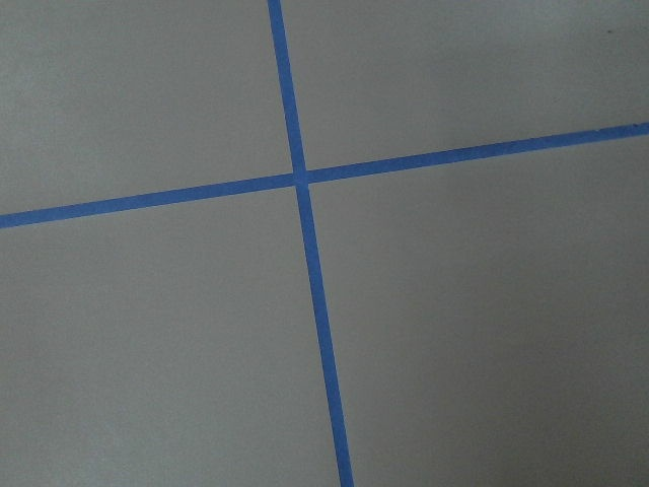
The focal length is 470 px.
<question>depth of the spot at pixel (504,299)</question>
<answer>14 inches</answer>
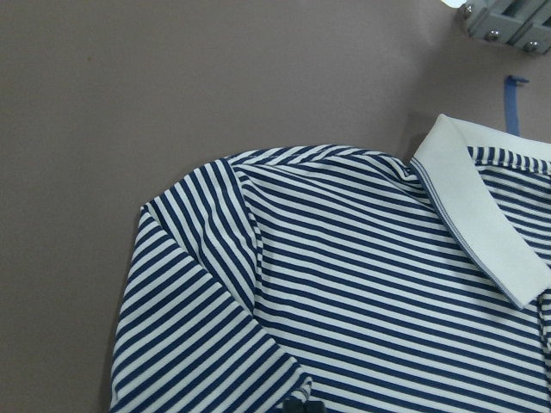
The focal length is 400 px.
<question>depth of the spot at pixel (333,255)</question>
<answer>8 inches</answer>
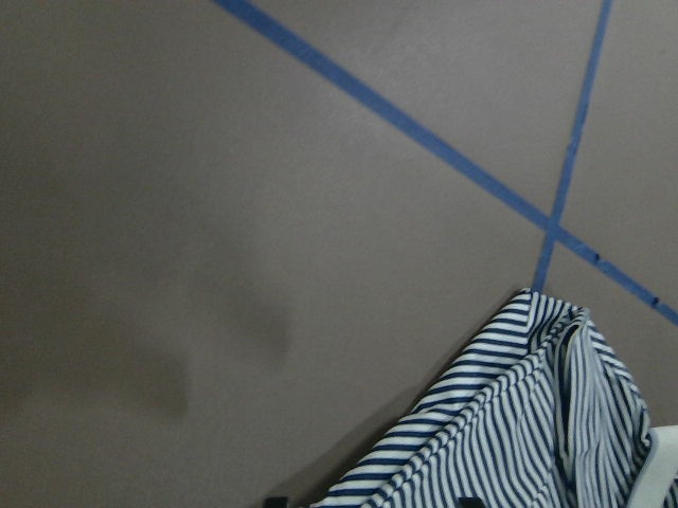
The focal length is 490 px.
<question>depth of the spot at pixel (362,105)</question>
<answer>10 inches</answer>
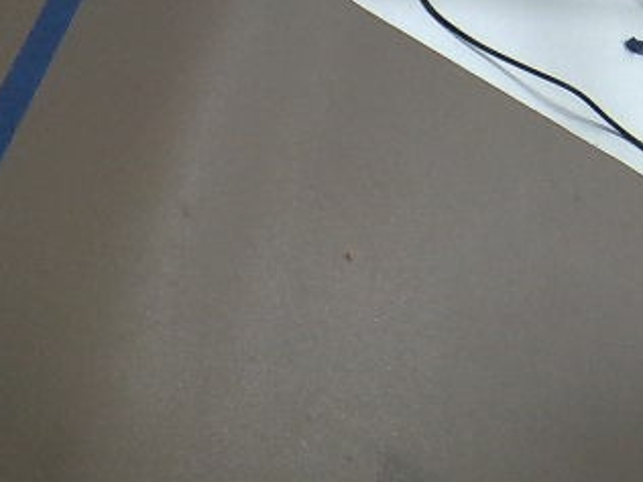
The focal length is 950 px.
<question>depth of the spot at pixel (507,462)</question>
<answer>13 inches</answer>
